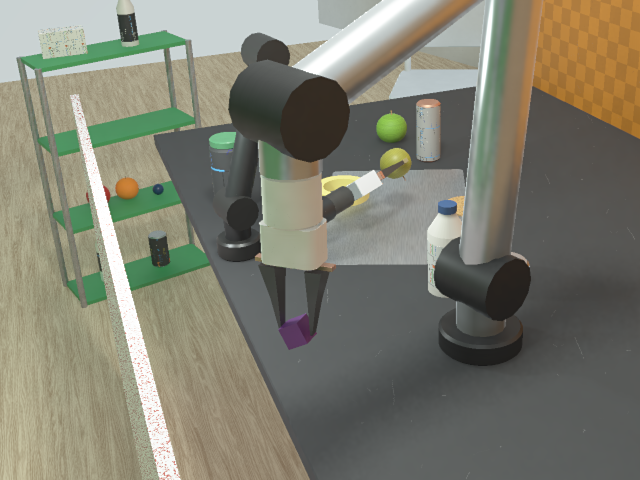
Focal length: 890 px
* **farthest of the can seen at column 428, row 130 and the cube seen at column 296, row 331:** The can.
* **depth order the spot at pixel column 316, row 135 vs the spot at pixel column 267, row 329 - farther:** The spot at pixel column 267, row 329.
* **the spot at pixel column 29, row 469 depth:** 230 cm.
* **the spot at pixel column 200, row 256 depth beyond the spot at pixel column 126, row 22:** 47 cm.
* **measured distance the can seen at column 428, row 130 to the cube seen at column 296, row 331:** 100 cm.
